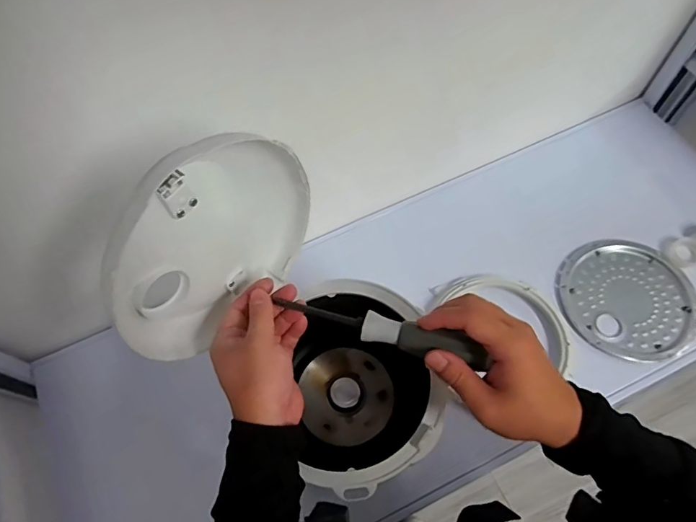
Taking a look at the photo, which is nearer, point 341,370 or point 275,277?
point 275,277

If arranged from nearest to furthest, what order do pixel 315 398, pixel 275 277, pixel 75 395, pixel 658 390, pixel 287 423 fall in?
pixel 287 423
pixel 275 277
pixel 315 398
pixel 75 395
pixel 658 390

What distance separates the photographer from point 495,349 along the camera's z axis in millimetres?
365

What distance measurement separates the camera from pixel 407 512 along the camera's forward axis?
0.740m

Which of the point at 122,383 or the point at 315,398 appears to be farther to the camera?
the point at 122,383

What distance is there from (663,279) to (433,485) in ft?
1.523

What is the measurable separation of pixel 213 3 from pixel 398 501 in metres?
0.825

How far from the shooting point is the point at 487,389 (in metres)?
0.365

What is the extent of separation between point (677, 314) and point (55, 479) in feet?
2.871

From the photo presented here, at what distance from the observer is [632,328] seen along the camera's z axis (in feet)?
2.208

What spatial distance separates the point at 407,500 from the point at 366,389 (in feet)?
0.951

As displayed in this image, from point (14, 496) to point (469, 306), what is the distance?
66.4cm

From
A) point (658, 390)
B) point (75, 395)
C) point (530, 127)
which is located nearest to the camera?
point (75, 395)

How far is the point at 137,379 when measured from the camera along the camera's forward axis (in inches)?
27.04

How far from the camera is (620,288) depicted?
70.3 centimetres

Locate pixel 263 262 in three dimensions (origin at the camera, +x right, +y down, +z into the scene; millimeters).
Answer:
(-87, 2, 481)

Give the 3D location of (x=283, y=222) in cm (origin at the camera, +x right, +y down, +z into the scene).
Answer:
(-6.6, -3.8, 47.2)

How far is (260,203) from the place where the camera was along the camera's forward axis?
44.5 centimetres

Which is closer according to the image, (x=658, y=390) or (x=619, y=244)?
(x=619, y=244)

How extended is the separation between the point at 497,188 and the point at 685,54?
1.215 feet

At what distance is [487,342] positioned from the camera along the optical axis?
368 millimetres

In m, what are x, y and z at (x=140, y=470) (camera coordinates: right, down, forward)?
(-0.292, 0.294, 0.647)

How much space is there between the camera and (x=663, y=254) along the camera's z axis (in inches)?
28.78
